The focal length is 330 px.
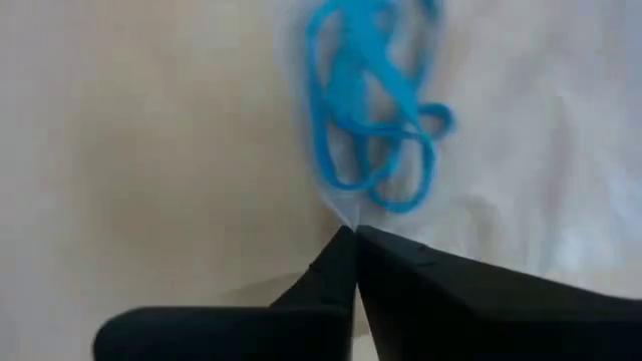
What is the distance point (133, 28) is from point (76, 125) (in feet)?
0.100

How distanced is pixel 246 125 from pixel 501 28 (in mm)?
107

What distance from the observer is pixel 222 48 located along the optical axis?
9.6 cm

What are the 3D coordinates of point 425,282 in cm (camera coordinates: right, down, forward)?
(2.1, 2.0, 6.6)

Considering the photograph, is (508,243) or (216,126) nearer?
(216,126)

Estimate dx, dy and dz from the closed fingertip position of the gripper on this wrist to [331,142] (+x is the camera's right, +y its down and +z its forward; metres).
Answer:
(-0.007, -0.032, 0.002)

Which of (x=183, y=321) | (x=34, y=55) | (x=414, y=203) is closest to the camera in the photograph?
(x=183, y=321)

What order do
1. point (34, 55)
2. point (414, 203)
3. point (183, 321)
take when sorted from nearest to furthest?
point (183, 321) < point (34, 55) < point (414, 203)

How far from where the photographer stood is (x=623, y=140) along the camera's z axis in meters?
0.154

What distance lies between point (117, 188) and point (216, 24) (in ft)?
0.180

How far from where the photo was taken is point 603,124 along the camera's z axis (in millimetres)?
149

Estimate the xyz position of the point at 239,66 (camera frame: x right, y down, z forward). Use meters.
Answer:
(-0.025, -0.035, 0.098)

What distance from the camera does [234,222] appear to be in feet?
0.336

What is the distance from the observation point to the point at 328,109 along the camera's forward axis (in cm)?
11.0

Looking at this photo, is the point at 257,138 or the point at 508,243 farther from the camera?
the point at 508,243

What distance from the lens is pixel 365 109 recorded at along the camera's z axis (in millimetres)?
114

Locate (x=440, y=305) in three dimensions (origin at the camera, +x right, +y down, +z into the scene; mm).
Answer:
(21, 22, 58)

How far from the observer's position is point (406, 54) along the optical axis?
0.118 meters

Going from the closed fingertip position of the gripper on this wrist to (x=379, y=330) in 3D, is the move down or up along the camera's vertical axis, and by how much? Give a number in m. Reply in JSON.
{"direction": "down", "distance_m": 0.018}

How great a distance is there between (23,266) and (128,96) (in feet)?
0.174

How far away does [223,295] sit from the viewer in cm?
10.3

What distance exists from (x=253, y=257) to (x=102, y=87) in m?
0.065

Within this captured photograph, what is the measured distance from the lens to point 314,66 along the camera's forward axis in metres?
0.107

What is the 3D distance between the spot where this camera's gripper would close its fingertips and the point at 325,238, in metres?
0.010

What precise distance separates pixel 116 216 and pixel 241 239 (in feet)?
0.117

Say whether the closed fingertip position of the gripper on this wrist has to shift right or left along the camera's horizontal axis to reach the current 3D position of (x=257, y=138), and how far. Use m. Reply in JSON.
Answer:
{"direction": "left", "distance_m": 0.031}

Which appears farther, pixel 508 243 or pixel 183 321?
pixel 508 243
